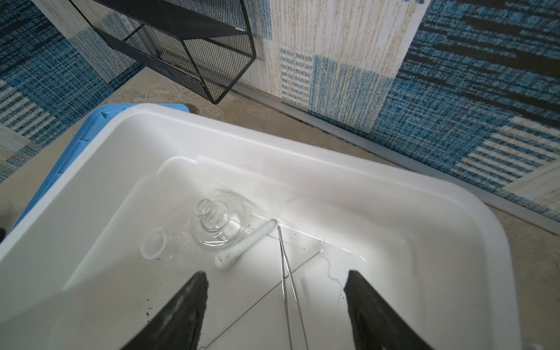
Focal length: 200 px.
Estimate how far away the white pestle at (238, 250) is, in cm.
26.9
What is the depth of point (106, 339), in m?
0.223
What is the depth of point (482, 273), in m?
0.114
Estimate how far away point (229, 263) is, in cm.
27.5
